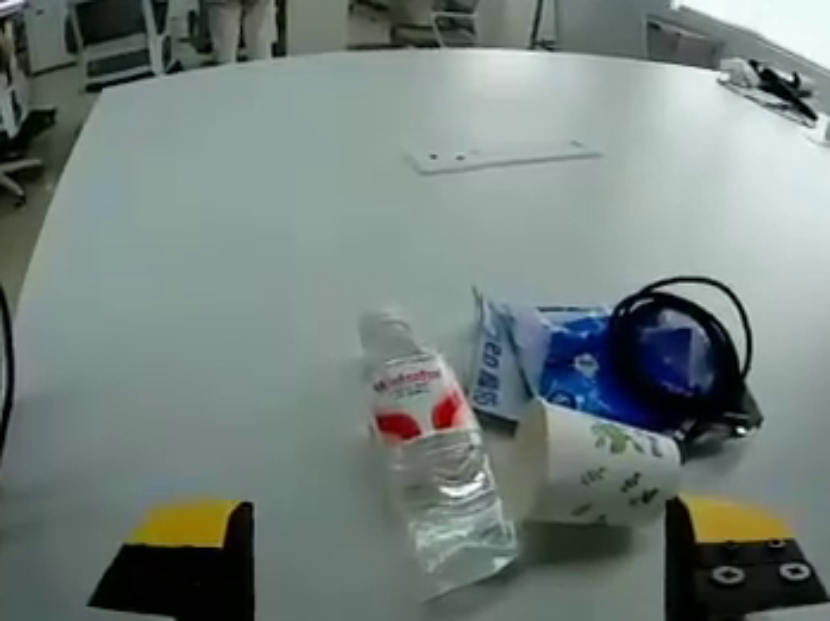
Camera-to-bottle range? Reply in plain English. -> Around 0.231 m.
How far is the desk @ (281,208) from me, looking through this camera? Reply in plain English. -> Somewhere near 0.478 m.
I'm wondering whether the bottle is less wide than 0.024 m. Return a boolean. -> false
